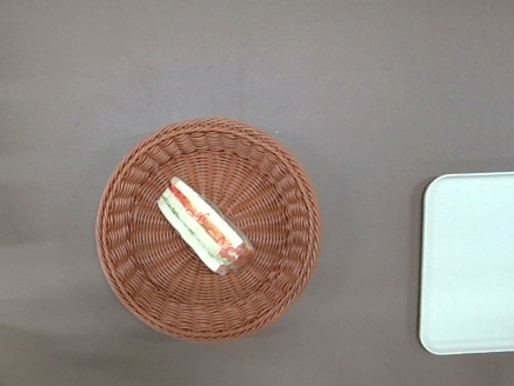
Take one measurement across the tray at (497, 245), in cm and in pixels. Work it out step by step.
Actual size ≈ 25.5 cm
Endpoints: (497, 173), (497, 351)
Apparent size = 351 - 173 = 178 px
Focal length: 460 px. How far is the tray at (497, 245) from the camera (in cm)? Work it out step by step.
Depth = focal length × actual size / apparent size = 460 × 25.5 / 178 = 65.9 cm
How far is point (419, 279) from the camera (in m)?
0.642
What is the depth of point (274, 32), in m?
0.587
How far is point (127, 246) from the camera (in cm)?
59.4
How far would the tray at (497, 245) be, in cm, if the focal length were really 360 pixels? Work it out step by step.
Depth = focal length × actual size / apparent size = 360 × 25.5 / 178 = 51.6 cm
